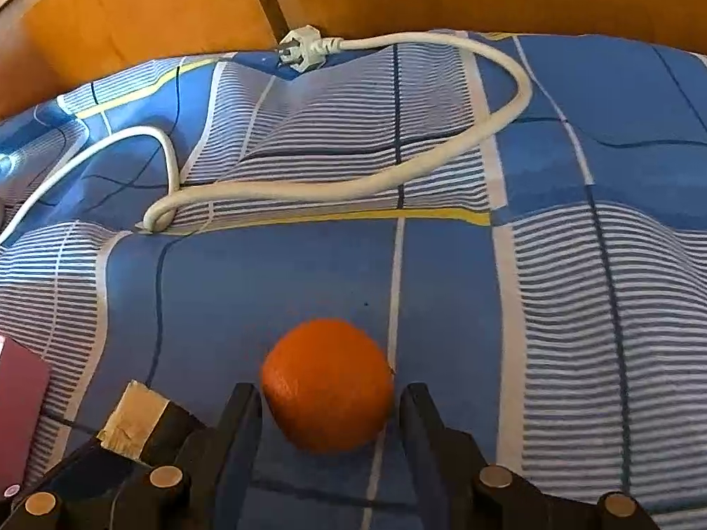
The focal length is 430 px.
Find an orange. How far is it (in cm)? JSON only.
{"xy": [329, 386], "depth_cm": 10.8}
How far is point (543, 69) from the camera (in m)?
0.194
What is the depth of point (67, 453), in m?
0.148
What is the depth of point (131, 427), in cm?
12.2
